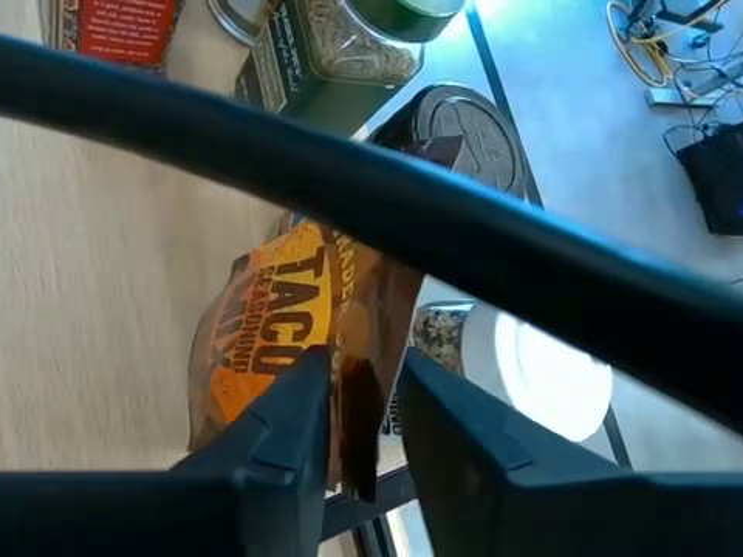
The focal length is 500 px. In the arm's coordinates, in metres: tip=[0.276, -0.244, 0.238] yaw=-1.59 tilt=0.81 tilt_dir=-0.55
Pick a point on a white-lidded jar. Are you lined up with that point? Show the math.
White-lidded jar: at (542, 372)
Going straight down, the gripper lands at: (220, 399)
Offset right in the image: about 0.052 m
Offset up in the image: about 0.001 m
Image right, in the arm's axes = (cos(yaw), sin(yaw)) = (cos(-1.59), sin(-1.59)) = (-0.019, -1.000)
Image up, in the arm's axes = (-sin(yaw), cos(yaw)) = (1.000, -0.019)
Move = offset right * image right + offset up * image up = 0.052 * (-0.019, -1.000) + 0.001 * (1.000, -0.019) = (0.000, -0.052) m
Target = tip + move = (0.276, -0.244) + (0.000, -0.052) = (0.276, -0.296) m
Distance to move = sqrt(0.000^2 + (-0.052)^2) = 0.052 m
Lined up (within 0.02 m)? 0.052 >= 0.02, so no
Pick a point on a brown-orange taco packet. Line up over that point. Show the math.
Brown-orange taco packet: at (271, 316)
Going straight down, the gripper lands at: (220, 399)
Offset right in the image: about -0.013 m (measured in the arm's xy plane; from this camera angle, the point appears right of the landing spot)
Offset up in the image: about 0.014 m
Image right, in the arm's axes = (cos(yaw), sin(yaw)) = (cos(-1.59), sin(-1.59)) = (-0.019, -1.000)
Image up, in the arm's axes = (-sin(yaw), cos(yaw)) = (1.000, -0.019)
Move = offset right * image right + offset up * image up = -0.013 * (-0.019, -1.000) + 0.014 * (1.000, -0.019) = (0.014, 0.013) m
Target = tip + move = (0.276, -0.244) + (0.014, 0.013) = (0.290, -0.231) m
Distance to move = sqrt(0.014^2 + 0.013^2) = 0.019 m
Already lined up (within 0.02 m)? 0.019 < 0.02, so yes
